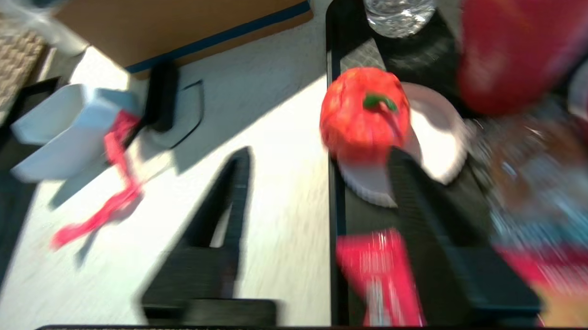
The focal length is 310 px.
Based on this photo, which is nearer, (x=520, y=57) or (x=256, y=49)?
(x=520, y=57)

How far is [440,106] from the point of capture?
271 mm

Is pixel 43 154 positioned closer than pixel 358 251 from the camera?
No

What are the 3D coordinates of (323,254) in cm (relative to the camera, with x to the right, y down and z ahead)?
(2.7, 8.3, 28.5)

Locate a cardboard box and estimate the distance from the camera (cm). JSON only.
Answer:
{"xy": [180, 21], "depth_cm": 37.2}

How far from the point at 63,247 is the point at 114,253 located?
92mm

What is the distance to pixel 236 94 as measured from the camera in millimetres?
385

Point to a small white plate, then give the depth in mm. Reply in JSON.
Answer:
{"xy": [441, 135], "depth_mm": 265}

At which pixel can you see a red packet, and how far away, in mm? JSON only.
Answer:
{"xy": [379, 272], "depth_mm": 225}

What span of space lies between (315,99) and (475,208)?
0.633ft

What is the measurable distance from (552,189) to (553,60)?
85 millimetres

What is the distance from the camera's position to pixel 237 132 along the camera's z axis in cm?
36.3

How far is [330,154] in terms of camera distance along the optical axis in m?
0.303

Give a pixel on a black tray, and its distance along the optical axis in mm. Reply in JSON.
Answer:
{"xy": [365, 54], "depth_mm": 325}

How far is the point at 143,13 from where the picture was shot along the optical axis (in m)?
0.356

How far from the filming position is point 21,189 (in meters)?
0.466

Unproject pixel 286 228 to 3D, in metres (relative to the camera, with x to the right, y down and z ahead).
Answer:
(-0.008, 0.063, 0.306)

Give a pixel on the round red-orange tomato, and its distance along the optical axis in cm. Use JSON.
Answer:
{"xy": [363, 113], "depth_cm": 25.5}

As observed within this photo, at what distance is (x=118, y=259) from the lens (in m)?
0.354

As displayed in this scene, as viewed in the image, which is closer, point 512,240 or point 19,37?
point 512,240

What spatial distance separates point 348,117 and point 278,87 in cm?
14.1

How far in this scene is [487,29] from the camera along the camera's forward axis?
0.181 meters

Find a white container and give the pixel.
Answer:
(66, 130)
